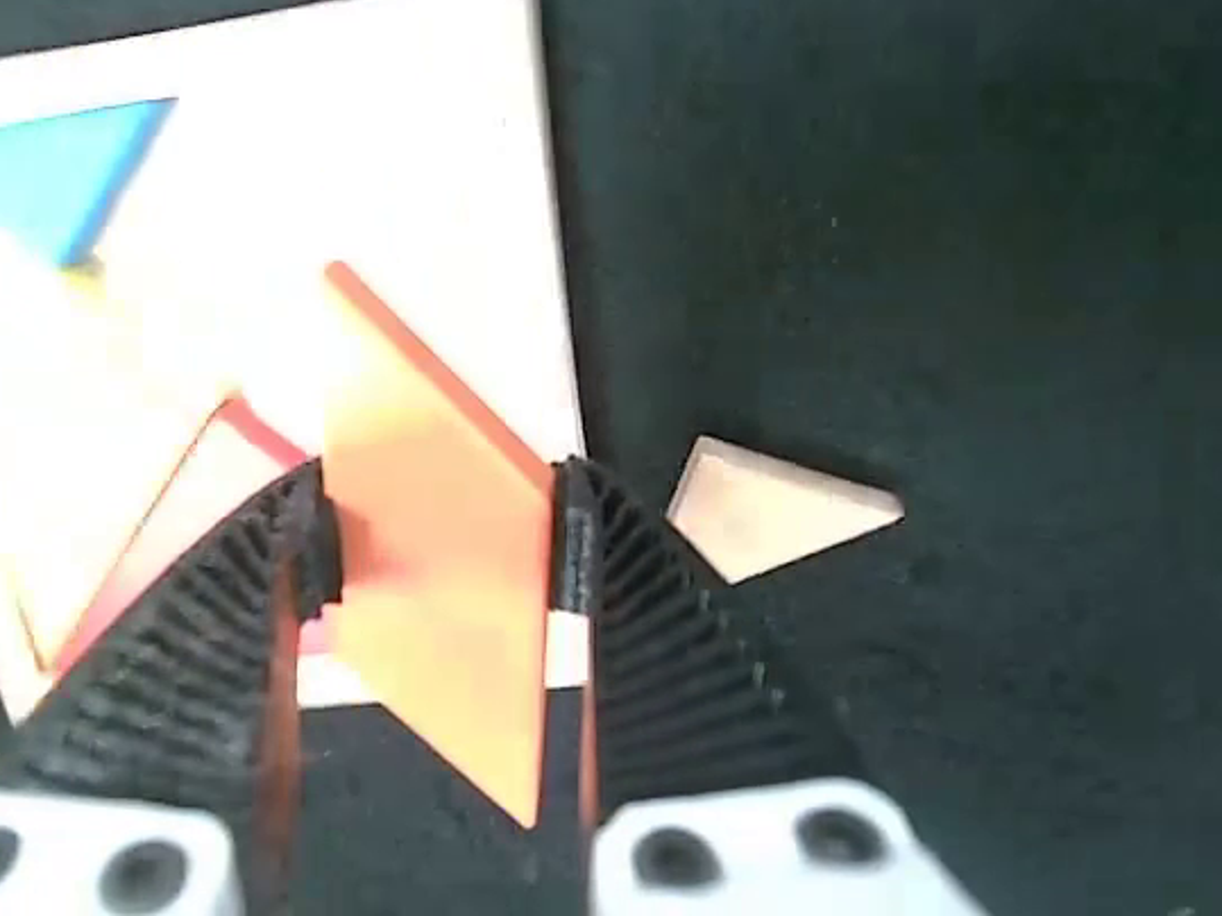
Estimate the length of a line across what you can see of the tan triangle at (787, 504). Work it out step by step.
Actual size ≈ 1.9 cm
Edge pixels: (768, 569), (799, 468)
Size in pixels = √((799 - 768)² + (569 - 468)²) = 106 px
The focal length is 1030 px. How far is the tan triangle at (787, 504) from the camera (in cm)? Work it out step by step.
Distance from the camera = focal length · actual size / size in pixels = 1030 · 1.9 / 106 = 18.5 cm
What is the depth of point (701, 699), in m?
0.092
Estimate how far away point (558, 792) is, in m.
0.201
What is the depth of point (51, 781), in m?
0.082
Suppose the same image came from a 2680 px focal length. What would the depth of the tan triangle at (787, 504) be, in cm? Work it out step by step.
Distance from the camera = focal length · actual size / size in pixels = 2680 · 1.9 / 106 = 48.0 cm
